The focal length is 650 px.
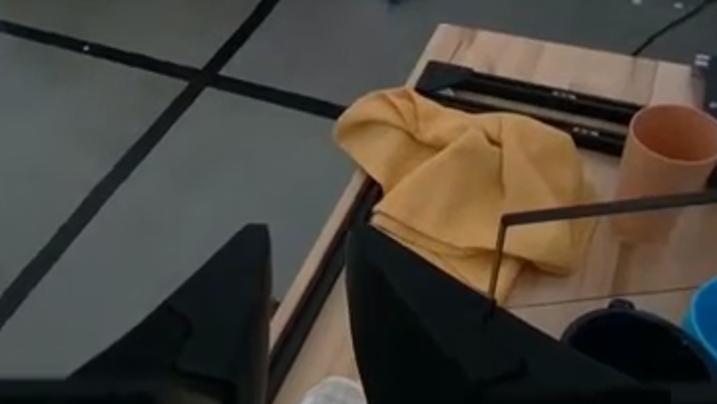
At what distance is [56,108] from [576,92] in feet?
6.44

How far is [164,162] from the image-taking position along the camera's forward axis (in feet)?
6.65

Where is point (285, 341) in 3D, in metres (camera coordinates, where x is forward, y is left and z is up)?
(0.646, 0.074, -0.137)

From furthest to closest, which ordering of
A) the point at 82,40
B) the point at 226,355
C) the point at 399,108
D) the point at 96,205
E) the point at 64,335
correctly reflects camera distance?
the point at 82,40 > the point at 96,205 > the point at 64,335 > the point at 399,108 > the point at 226,355

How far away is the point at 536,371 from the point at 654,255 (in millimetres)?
694

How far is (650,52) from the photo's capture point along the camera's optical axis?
225.1 centimetres

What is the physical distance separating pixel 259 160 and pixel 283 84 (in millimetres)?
372

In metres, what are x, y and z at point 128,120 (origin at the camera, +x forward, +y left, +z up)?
(2.167, 0.809, 0.285)

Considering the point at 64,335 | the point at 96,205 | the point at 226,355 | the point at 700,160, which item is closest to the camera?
the point at 226,355

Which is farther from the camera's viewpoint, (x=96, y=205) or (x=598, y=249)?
(x=96, y=205)

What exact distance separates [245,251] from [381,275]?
0.02 metres

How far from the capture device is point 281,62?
234.2cm

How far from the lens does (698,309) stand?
20.43 inches

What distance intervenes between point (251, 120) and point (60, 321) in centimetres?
88.5

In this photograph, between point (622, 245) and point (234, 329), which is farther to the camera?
point (622, 245)

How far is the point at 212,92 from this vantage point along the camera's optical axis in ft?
7.37

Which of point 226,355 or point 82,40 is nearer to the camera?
point 226,355

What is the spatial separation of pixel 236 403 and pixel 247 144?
6.702ft

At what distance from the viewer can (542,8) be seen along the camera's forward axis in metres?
2.45

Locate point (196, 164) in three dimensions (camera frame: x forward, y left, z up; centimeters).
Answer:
(201.5, 52.2, 12.1)

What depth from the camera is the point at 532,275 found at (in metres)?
0.69

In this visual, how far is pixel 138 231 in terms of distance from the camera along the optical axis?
6.046 feet

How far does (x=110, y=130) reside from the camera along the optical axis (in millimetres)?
2140
